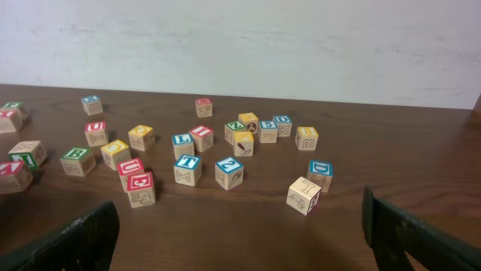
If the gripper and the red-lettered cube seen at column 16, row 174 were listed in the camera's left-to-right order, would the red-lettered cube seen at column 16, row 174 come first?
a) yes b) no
a
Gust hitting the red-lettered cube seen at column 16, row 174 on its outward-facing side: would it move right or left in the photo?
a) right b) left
a
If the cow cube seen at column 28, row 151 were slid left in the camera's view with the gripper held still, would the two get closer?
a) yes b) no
b
